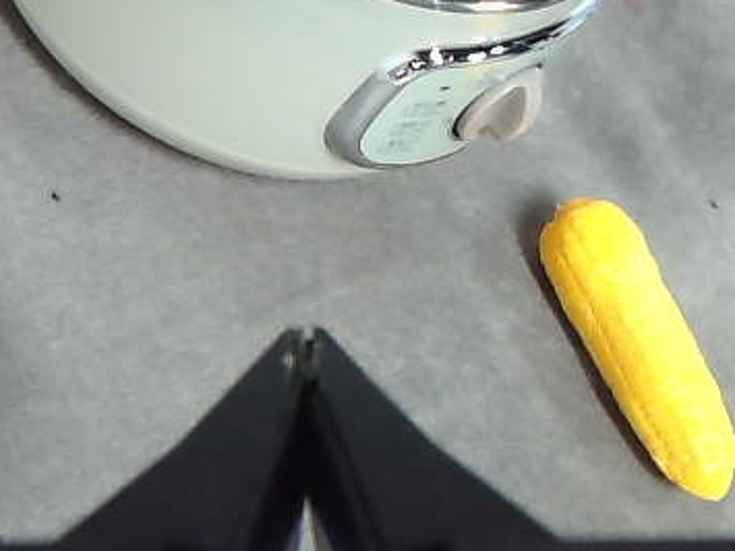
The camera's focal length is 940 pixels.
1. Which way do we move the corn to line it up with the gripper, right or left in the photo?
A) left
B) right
A
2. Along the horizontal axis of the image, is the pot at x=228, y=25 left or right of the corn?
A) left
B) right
A
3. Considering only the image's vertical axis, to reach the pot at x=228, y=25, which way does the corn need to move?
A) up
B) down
A
